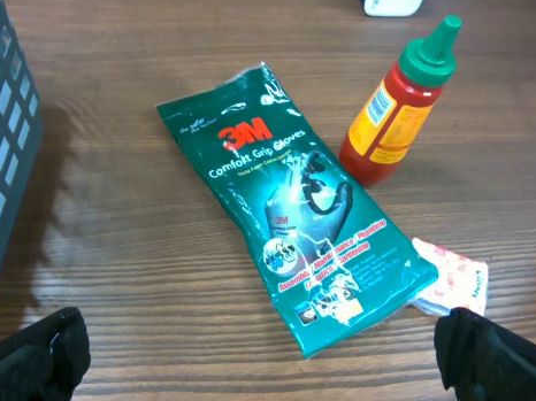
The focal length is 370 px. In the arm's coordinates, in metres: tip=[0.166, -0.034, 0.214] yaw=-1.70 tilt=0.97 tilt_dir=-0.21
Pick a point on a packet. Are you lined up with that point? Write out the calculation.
Packet: at (344, 272)
Going straight down, the gripper lands at: (231, 378)
Error right in the image ≈ 0.089 m
Error up in the image ≈ 0.081 m
Image right, in the arm's axes = (cos(yaw), sin(yaw)) = (cos(-1.70), sin(-1.70)) = (-0.129, -0.992)
Image up, in the arm's axes = (-sin(yaw), cos(yaw)) = (0.992, -0.129)
Move = error right × image right + error up × image up = 0.089 × (-0.129, -0.992) + 0.081 × (0.992, -0.129) = (0.069, -0.099) m
Goal = tip + move = (0.166, -0.034) + (0.069, -0.099) = (0.235, -0.133) m
Length of the move = √(0.069² + (-0.099)²) = 0.121 m
Lined up (within 0.02 m)? 0.121 ≥ 0.02, so no
